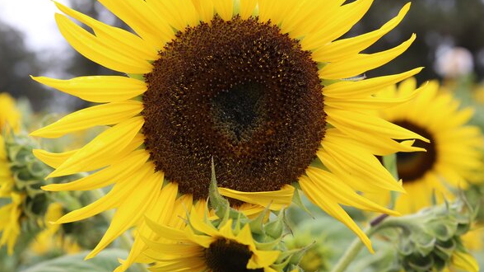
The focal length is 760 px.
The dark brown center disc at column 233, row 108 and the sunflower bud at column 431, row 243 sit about 15 cm from each other.
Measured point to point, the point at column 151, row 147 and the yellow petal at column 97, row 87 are 5 cm apart.
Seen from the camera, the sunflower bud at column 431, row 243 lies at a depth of 49 cm.
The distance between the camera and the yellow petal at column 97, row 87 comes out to 45 cm.
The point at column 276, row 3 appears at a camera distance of 46 cm.
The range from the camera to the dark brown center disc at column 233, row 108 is 48 cm.
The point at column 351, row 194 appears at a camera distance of 46 cm.
